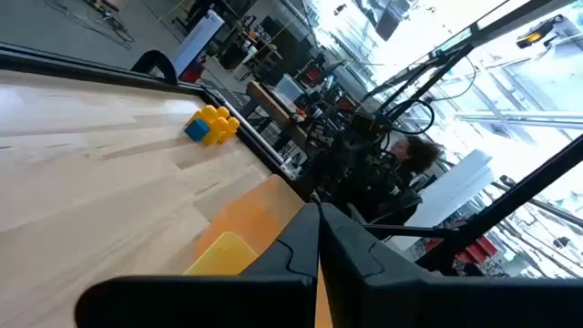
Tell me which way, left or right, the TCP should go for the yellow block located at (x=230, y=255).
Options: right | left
left

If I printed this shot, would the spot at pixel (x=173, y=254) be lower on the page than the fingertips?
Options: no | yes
yes

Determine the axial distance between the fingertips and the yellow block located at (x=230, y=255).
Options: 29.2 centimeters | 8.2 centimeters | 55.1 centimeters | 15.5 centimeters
15.5 centimeters

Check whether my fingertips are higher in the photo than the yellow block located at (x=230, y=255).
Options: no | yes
yes

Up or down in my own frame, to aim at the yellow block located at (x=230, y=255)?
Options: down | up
down

